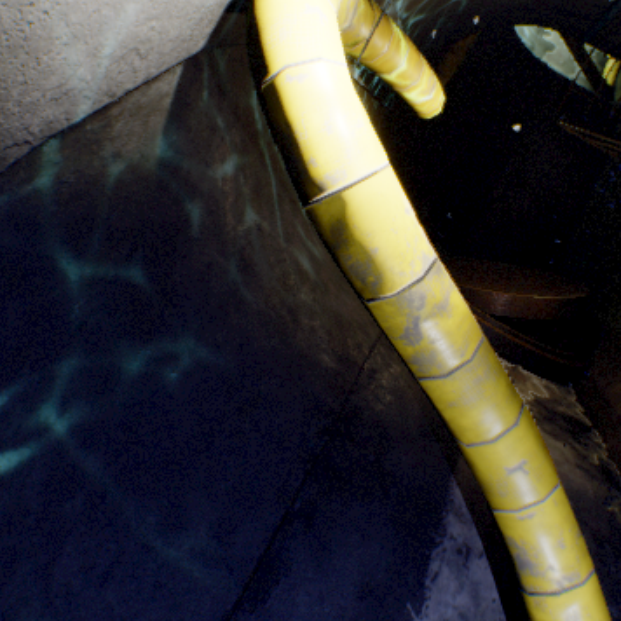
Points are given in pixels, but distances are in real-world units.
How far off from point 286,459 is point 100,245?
5.29ft

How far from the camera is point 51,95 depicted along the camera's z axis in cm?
203

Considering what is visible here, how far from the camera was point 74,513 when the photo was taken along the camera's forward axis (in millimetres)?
2803

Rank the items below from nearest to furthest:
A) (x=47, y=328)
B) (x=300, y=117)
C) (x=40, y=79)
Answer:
1. (x=40, y=79)
2. (x=300, y=117)
3. (x=47, y=328)

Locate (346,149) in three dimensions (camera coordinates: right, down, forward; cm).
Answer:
(15, -66, 222)

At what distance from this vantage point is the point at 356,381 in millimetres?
4026

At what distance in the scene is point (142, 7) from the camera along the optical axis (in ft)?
7.03

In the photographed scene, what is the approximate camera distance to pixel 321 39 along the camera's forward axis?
226cm

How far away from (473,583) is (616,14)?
7.45 meters

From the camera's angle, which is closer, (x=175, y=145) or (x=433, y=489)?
(x=175, y=145)

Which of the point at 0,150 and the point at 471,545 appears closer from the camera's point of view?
the point at 0,150

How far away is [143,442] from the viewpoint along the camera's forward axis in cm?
299

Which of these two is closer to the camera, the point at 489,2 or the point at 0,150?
the point at 0,150

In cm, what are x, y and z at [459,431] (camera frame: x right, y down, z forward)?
(76, 60, 281)

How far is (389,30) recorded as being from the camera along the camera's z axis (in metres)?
4.07

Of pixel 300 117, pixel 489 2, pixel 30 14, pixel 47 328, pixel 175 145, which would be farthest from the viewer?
pixel 489 2

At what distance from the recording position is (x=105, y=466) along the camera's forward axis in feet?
9.44

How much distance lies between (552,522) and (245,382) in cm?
183

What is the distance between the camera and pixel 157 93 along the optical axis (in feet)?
8.95

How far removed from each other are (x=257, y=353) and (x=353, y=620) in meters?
1.55

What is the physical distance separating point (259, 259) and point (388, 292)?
1514 mm

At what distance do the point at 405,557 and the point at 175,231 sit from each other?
231cm

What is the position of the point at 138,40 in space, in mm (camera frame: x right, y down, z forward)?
(-674, -1086, 2248)
